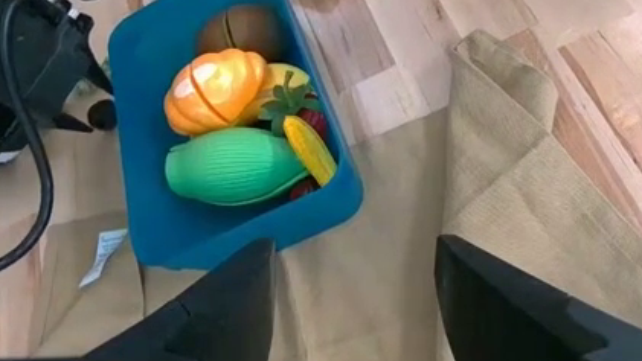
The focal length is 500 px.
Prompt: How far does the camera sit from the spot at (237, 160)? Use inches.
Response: approximately 11.3 in

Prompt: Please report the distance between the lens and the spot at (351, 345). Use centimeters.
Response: approximately 27.8 cm

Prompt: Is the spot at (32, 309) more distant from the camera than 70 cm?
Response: no

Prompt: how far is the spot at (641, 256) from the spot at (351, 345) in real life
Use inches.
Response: approximately 6.0 in

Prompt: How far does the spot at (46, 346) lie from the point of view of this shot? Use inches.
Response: approximately 13.8 in

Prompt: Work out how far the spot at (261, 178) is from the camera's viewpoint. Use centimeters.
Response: approximately 28.8 cm

